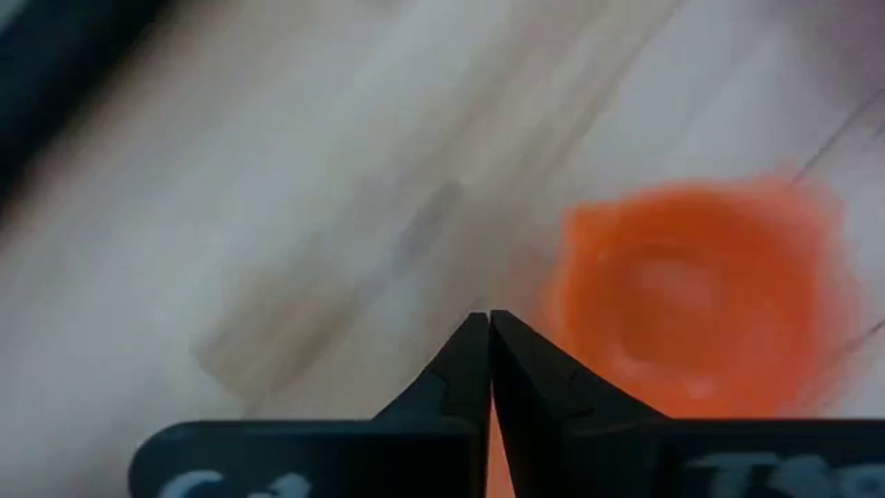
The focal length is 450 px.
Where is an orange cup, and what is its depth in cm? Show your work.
Position in the image: (686, 299)
Endpoints: (547, 312), (838, 292)
Apparent span = sqrt((838 - 547)^2 + (312 - 292)^2) = 292 px
Actual span ≈ 8.5 cm
Distance = focal length * actual span / apparent span = 450 * 8.5 / 292 = 13.1 cm
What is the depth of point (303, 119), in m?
0.132
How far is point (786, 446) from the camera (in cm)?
3.5
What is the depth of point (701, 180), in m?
0.131
